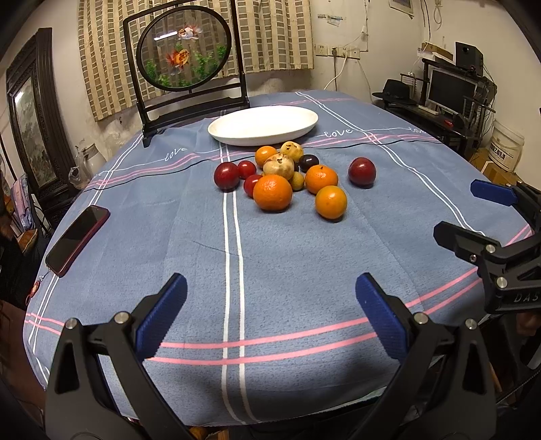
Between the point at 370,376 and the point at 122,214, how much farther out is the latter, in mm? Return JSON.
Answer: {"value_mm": 185}
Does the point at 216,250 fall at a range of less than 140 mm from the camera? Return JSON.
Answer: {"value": false}
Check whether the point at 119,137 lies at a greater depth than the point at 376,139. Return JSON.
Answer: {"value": true}
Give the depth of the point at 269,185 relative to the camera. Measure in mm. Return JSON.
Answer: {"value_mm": 234}
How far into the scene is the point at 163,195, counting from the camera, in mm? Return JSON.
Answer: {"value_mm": 310}
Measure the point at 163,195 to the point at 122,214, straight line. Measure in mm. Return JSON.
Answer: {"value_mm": 82}
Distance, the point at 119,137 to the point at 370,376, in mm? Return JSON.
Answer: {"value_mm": 1634}
